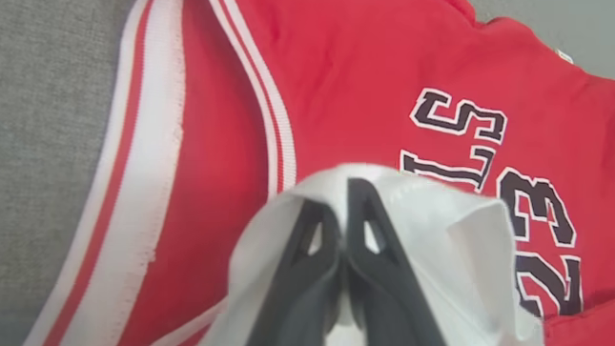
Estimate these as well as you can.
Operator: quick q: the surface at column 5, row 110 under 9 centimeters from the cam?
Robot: No
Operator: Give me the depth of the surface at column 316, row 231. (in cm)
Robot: 9.3 centimeters
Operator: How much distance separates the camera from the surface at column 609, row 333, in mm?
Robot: 263 millimeters
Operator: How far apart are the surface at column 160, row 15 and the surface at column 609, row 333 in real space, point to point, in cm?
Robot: 29.3 centimeters
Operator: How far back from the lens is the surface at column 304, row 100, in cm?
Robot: 18.6 centimeters
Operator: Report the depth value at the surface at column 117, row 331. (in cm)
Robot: 13.5 centimeters
